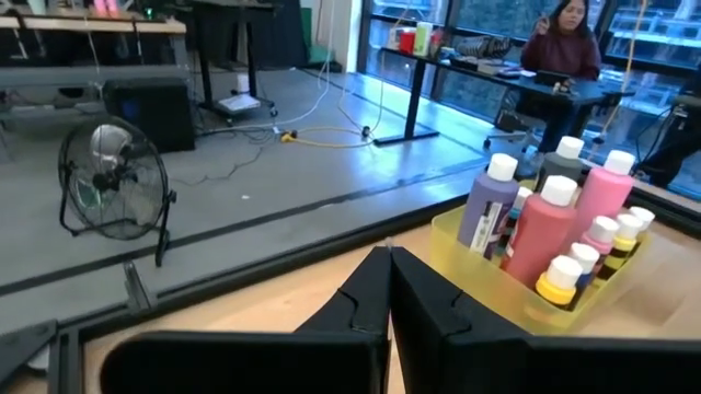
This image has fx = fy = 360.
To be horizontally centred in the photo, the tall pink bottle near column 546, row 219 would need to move left.
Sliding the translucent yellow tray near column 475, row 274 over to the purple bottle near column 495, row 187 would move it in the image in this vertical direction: up.
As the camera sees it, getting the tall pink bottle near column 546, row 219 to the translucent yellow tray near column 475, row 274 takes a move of 5.2 centimetres left, 6.5 centimetres down and 5.2 centimetres forward.
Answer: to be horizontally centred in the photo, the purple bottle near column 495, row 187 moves left.
